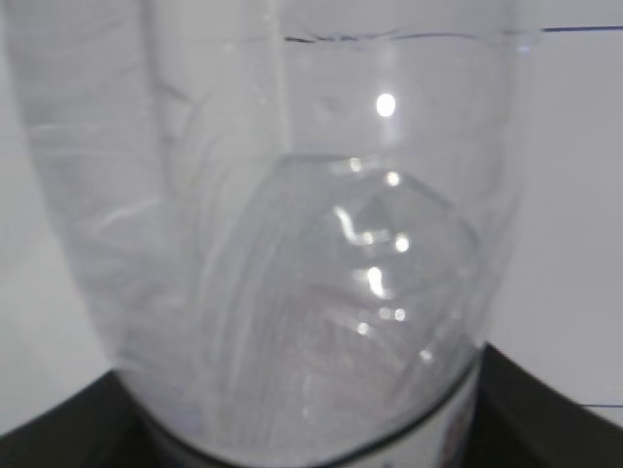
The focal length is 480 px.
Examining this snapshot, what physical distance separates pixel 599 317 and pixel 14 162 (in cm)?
41.8

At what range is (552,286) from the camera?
33.3 centimetres

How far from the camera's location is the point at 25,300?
0.342 metres

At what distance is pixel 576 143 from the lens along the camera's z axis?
33.2 cm

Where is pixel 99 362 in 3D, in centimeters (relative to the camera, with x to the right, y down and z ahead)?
(-19.9, 13.6, 44.8)

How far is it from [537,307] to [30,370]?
1.186 feet

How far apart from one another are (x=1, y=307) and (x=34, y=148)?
4.39 inches

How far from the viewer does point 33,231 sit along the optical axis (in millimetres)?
354

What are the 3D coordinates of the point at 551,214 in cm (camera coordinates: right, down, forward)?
(16.5, -0.1, 33.4)

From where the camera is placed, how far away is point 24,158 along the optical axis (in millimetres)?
343

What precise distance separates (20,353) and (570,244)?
0.389 meters

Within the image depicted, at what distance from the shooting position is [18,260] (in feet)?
1.104

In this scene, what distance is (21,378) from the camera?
33.5 centimetres

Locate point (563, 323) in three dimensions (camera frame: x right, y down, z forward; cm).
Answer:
(17.3, 7.4, 33.3)

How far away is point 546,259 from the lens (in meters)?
0.334

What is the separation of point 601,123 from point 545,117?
35mm

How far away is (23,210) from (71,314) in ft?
0.341

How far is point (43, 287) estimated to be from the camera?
0.364 meters
